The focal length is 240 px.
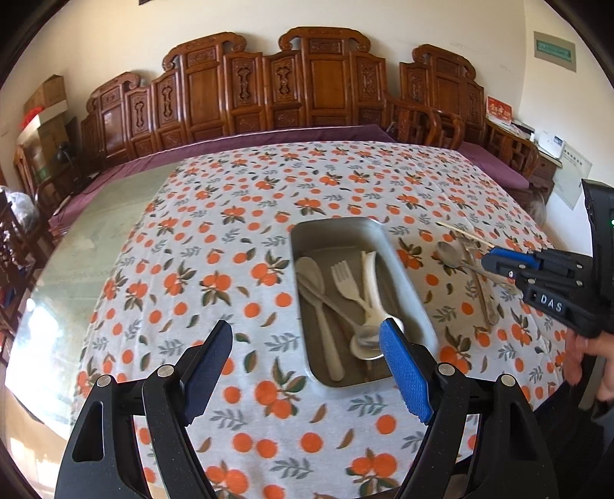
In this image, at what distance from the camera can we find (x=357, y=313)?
0.887ft

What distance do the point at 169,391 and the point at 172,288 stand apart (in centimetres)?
27.9

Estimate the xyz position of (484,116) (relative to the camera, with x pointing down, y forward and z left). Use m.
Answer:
(-1.041, 1.084, -1.276)

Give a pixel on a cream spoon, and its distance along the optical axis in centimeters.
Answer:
[319, 303], 27.7 centimeters

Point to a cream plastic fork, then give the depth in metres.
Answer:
[347,282], 0.288 metres

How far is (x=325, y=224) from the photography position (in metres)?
0.312

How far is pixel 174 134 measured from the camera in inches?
43.58

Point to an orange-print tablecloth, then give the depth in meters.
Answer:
(230, 245), 0.357 meters

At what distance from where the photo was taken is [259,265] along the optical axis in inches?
12.91

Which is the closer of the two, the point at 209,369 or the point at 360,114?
the point at 209,369

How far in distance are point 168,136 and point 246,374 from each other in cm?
146.7

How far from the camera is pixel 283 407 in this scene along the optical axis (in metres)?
0.200

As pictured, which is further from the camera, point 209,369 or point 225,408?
point 225,408

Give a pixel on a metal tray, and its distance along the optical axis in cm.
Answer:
(407, 284), 23.7 cm

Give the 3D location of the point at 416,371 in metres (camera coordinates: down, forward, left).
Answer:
(0.042, 0.076, -0.042)

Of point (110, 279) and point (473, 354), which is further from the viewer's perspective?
point (110, 279)

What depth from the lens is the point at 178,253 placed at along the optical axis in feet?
1.148

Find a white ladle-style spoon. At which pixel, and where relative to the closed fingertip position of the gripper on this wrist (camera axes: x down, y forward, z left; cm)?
(370, 286), offset (-0.5, 14.0, -7.6)

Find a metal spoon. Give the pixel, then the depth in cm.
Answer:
(338, 311), 26.9 cm

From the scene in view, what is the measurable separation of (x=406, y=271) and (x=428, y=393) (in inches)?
10.60

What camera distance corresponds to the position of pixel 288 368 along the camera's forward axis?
0.228m

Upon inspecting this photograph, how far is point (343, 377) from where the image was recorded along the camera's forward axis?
218 mm

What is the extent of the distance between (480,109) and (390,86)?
72.3cm
